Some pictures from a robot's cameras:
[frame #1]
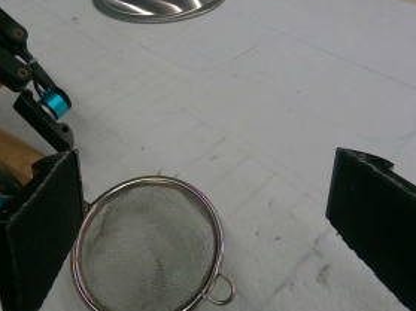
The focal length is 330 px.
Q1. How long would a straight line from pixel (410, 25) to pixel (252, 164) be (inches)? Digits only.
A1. 8.7

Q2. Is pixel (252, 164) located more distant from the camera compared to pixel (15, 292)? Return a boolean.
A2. true

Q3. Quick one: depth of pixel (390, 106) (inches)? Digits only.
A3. 9.1

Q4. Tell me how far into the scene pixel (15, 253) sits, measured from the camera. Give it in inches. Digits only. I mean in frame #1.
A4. 2.3

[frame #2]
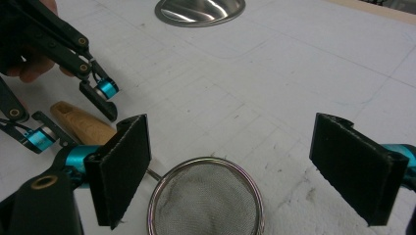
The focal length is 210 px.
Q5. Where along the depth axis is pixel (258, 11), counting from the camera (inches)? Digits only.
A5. 12.9

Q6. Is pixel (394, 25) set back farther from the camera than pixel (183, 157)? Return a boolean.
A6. true

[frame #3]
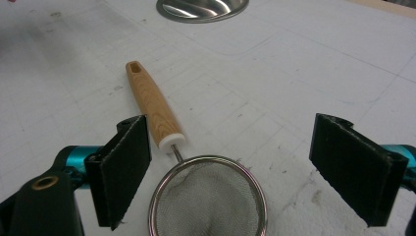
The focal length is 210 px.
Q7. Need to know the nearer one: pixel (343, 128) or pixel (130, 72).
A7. pixel (343, 128)

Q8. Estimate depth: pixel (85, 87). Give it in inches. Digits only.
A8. 8.8

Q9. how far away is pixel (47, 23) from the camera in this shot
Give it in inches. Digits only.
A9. 12.7

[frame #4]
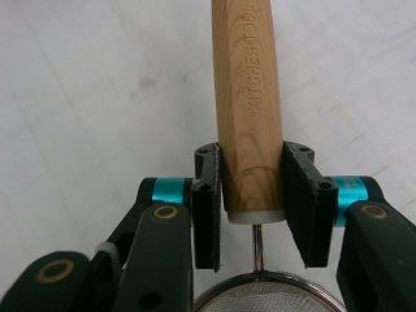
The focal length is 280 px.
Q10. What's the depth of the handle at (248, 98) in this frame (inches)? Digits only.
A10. 3.9

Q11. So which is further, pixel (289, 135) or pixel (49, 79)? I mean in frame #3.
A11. pixel (49, 79)

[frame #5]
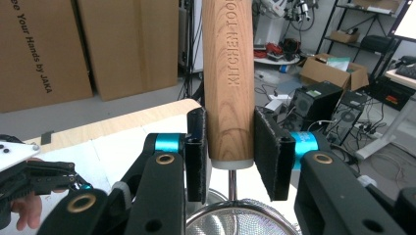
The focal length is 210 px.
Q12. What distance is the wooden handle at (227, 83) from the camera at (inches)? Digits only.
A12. 3.8

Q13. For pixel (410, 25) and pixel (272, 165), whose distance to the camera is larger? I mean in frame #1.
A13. pixel (410, 25)

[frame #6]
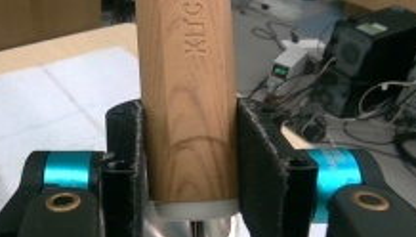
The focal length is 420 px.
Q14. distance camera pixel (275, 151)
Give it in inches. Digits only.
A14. 3.1

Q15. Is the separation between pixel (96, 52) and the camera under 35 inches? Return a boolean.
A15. true

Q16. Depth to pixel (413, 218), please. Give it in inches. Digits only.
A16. 2.7

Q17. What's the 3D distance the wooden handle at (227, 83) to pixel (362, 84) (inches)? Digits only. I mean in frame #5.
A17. 114.0

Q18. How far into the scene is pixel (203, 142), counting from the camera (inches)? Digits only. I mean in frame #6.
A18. 3.8

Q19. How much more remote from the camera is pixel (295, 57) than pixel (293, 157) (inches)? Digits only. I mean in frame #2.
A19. 3.3

